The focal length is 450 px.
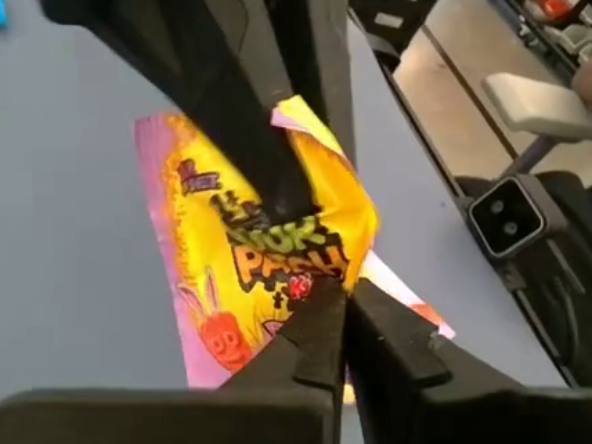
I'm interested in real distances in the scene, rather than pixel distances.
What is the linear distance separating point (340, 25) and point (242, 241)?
0.182 feet

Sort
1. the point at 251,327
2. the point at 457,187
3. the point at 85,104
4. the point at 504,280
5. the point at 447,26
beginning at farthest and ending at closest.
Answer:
1. the point at 447,26
2. the point at 457,187
3. the point at 504,280
4. the point at 85,104
5. the point at 251,327

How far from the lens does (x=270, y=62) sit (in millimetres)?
93

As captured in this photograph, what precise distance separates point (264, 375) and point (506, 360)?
0.802ft

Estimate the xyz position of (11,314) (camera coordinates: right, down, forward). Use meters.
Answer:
(-0.112, 0.037, 0.177)

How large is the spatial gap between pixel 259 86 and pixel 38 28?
0.254 metres

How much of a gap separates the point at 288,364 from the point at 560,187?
640mm

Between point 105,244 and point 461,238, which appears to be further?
point 461,238

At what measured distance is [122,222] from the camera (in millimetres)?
219

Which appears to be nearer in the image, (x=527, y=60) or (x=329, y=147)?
(x=329, y=147)

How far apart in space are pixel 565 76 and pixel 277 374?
3255 mm

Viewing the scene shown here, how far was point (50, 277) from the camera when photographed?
0.191 metres

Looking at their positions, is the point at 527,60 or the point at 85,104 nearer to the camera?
the point at 85,104

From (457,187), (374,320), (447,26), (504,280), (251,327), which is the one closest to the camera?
(374,320)

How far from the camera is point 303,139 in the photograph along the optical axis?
0.094 m

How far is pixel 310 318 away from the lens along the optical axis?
0.262 feet

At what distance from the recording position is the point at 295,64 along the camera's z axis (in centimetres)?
10.4

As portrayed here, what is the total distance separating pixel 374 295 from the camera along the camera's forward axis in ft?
0.299

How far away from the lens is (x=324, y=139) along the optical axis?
9.4 cm

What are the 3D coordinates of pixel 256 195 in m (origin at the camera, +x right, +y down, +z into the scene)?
(-0.009, -0.006, 0.102)

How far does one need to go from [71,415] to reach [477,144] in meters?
2.176

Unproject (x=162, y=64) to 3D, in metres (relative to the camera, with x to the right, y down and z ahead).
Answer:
(-0.031, -0.036, 0.104)

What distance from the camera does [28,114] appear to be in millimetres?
236
